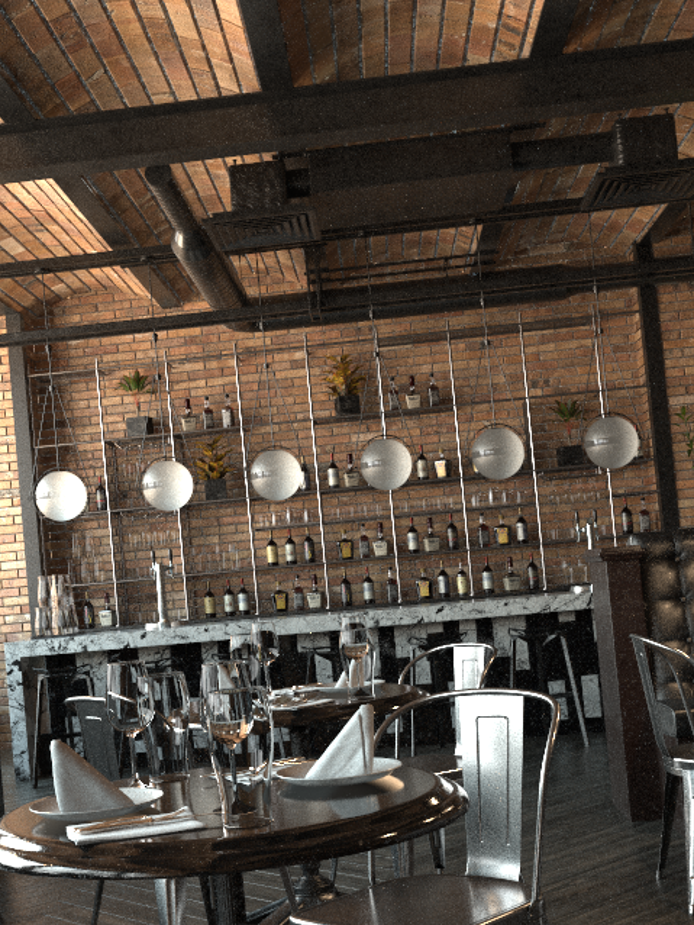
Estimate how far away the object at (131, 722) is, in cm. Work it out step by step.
Edges: (128, 661), (134, 786)
Actual size: about 23.6 cm
Size in the image = sqrt((134 - 128)^2 + (786 - 661)^2) = 125 px
Focal length: about 1280 px
Depth = focal length * actual size / size in the image = 1280 * 23.6 / 125 = 241.7 cm
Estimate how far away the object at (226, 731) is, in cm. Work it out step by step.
Edges: (226, 664), (232, 802)
Actual size: about 23.0 cm
Size in the image = sqrt((232 - 226)^2 + (802 - 664)^2) = 138 px
Depth = focal length * actual size / size in the image = 1280 * 23.0 / 138 = 213.3 cm
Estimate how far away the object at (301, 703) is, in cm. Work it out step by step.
Edges: (270, 706), (333, 700)
Actual size: about 18.8 cm
Size in the image = sqrt((333 - 270)^2 + (706 - 700)^2) = 63 px
Depth = focal length * actual size / size in the image = 1280 * 18.8 / 63 = 382.0 cm
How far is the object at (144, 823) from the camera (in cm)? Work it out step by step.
Edges: (68, 838), (196, 818)
Actual size: about 20.6 cm
Size in the image = sqrt((196 - 68)^2 + (838 - 818)^2) = 130 px
Depth = focal length * actual size / size in the image = 1280 * 20.6 / 130 = 202.8 cm
